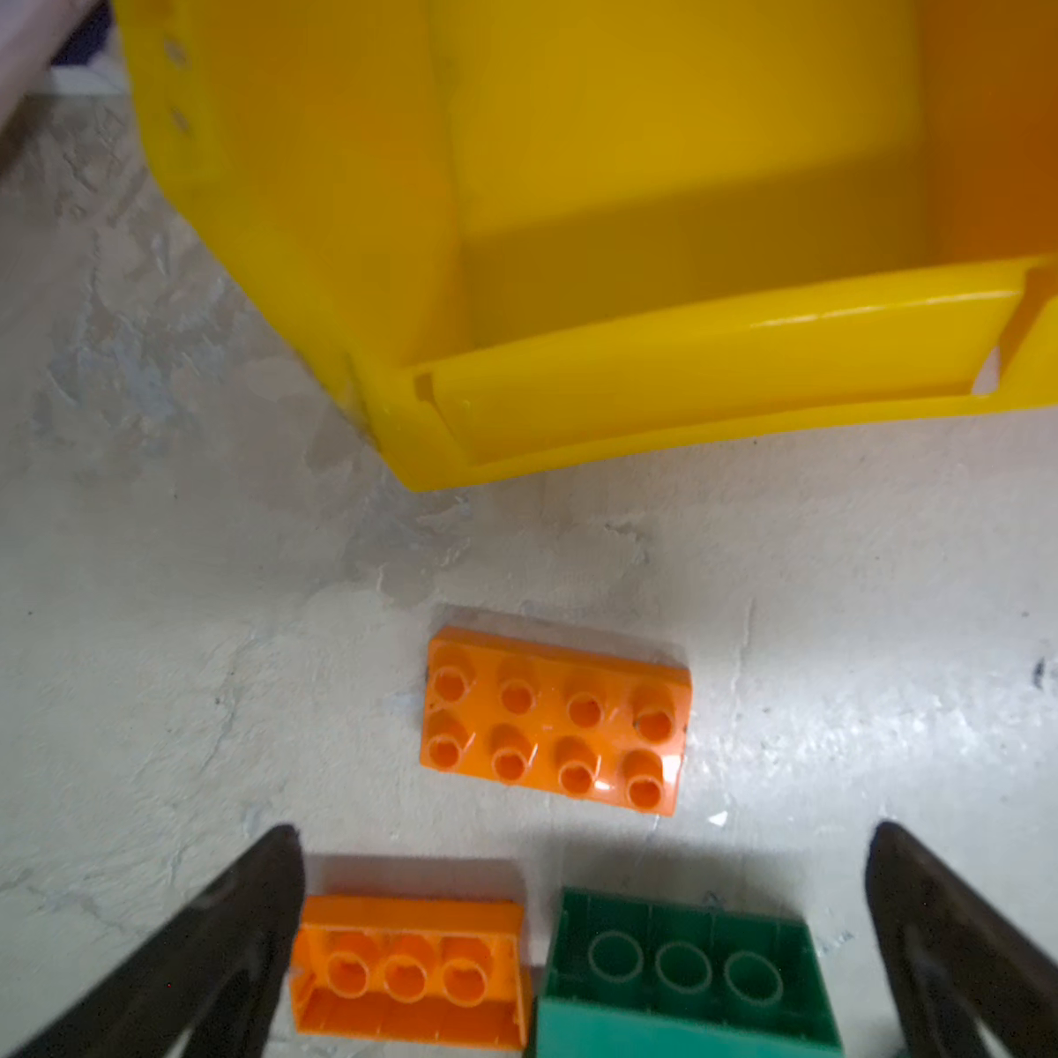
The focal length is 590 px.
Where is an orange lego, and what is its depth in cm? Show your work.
Location: (547, 718)
Edge pixels: (426, 697), (684, 744)
Span in the image = √((684 - 426)² + (744 - 697)²) = 262 px
Actual span ≈ 6.3 cm
Depth = focal length · actual span / span in the image = 590 · 6.3 / 262 = 14.2 cm
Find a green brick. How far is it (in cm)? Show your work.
Location: (665, 979)
Edge pixels: (547, 973), (820, 973)
Span in the image = 820 - 547 = 273 px
Actual span ≈ 6.4 cm
Depth = focal length · actual span / span in the image = 590 · 6.4 / 273 = 13.8 cm
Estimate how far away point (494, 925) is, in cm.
15.3
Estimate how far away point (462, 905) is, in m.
0.159
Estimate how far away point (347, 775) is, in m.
0.164
